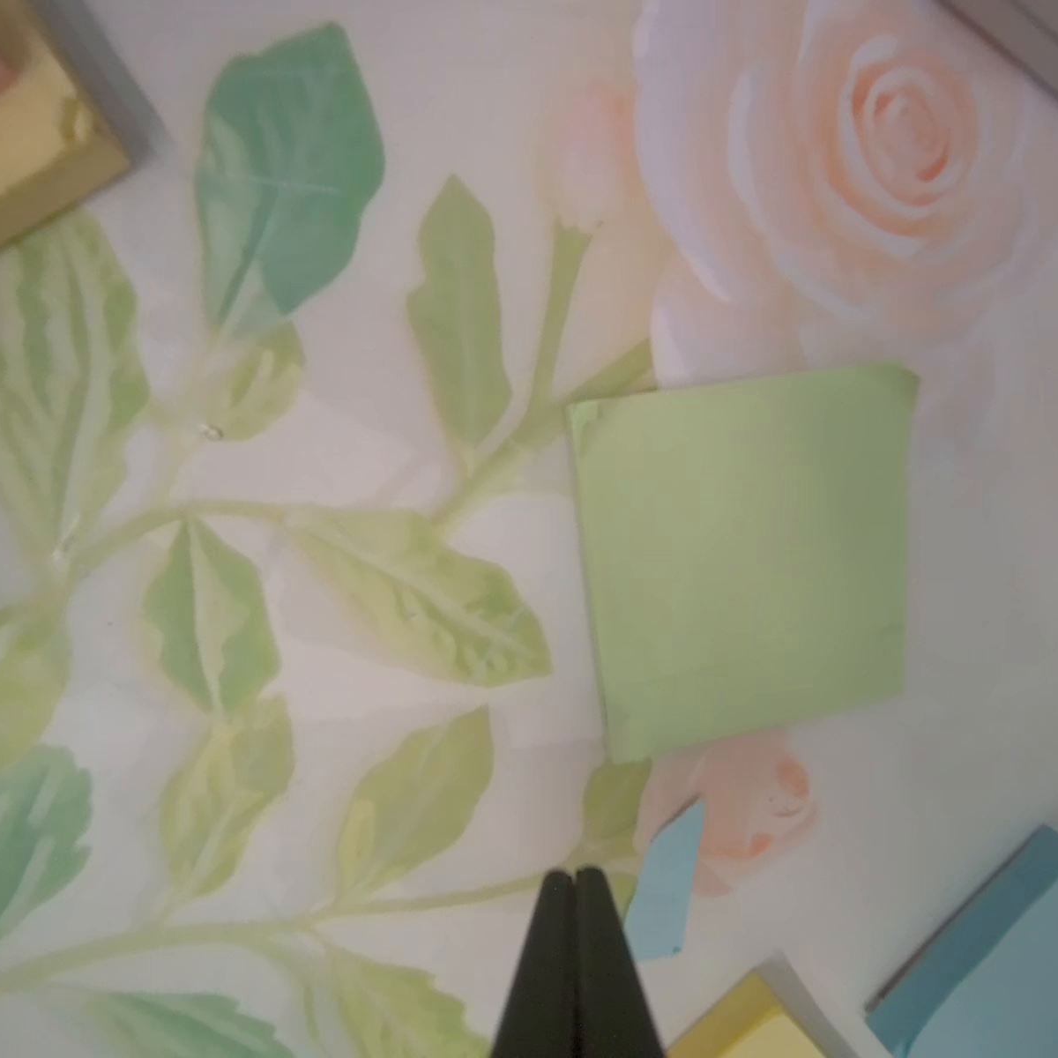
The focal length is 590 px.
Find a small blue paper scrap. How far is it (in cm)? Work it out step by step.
Location: (654, 923)
Endpoints: (649, 960), (673, 821)
Apparent span = sqrt((673 - 649)**2 + (960 - 821)**2) = 141 px
Real span ~ 3.8 cm
Distance = focal length * real span / apparent span = 590 * 3.8 / 141 = 15.9 cm
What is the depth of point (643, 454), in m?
0.135
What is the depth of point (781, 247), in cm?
13.4
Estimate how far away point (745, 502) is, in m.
0.142
